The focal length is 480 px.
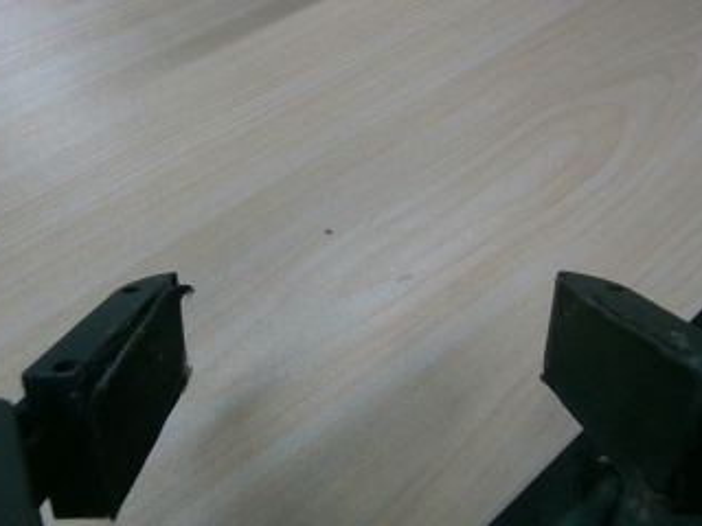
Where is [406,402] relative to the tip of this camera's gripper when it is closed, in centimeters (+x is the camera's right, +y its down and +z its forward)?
(1.0, 2.9, 1.2)

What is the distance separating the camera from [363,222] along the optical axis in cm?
15.0

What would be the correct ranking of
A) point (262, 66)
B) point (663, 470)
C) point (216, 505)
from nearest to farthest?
point (663, 470)
point (216, 505)
point (262, 66)

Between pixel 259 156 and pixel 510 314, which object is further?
pixel 259 156

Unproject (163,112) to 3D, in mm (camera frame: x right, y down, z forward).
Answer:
(-67, -54, 168)

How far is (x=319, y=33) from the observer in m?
0.189

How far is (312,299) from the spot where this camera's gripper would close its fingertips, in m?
0.029

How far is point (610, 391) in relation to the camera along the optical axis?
0.265ft

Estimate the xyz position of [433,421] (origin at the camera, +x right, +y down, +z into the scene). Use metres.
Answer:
(0.021, 0.041, 0.124)

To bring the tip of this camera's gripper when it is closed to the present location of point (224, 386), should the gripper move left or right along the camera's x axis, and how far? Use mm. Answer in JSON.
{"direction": "left", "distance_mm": 38}

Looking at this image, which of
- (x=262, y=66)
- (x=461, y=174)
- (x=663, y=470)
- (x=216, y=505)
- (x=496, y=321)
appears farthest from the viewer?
(x=262, y=66)

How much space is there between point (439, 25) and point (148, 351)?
17.4cm

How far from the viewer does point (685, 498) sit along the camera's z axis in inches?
2.71

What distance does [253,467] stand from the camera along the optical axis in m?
0.117

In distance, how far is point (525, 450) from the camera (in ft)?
0.399

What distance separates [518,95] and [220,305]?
0.130 m

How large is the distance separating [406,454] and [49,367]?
0.087 metres

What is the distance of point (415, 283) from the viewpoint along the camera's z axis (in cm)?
14.1

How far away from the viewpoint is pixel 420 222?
151 millimetres

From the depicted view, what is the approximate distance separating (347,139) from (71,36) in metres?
0.123

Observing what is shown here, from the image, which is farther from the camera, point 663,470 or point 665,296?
point 665,296

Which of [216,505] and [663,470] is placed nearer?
[663,470]

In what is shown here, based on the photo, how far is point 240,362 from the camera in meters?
0.129

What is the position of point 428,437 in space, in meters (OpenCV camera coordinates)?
(0.020, 0.044, 0.122)

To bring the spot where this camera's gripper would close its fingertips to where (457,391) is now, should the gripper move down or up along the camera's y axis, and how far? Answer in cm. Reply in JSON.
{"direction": "down", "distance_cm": 2.6}

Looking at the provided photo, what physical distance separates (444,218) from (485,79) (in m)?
0.064

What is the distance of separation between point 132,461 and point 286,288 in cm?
7.3
